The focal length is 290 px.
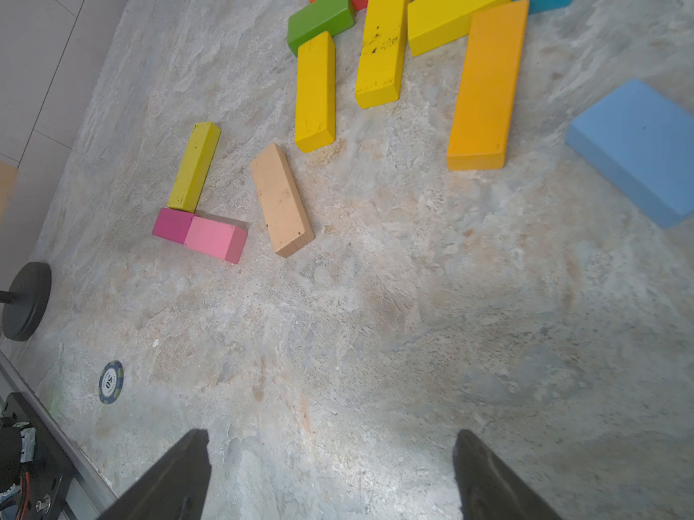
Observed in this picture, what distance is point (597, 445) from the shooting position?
129 millimetres

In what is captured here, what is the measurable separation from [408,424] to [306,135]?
0.661 feet

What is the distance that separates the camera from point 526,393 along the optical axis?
0.473 feet

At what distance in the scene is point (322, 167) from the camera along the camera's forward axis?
23.6 centimetres

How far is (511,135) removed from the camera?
180mm

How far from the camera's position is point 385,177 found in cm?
20.8

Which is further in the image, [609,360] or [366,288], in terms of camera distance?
[366,288]

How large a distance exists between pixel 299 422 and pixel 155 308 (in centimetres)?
19.9

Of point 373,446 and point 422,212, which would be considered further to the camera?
point 422,212

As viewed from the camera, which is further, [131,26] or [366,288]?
[131,26]

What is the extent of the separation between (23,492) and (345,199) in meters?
0.445

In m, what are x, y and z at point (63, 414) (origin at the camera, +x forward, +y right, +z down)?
(0.311, -0.334, 0.169)

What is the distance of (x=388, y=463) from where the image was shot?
0.525ft

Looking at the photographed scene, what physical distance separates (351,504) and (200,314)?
0.185m

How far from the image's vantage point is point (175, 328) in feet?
0.864

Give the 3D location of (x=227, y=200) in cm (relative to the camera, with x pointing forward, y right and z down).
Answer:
(27.7, -11.6, -5.3)

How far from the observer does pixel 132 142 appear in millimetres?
403

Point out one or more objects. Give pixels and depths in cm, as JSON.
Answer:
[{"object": "pink block", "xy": [217, 239], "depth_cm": 24.7}, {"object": "magenta block", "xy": [172, 224], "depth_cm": 28.2}, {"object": "light blue block", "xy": [658, 153], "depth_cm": 13.7}]
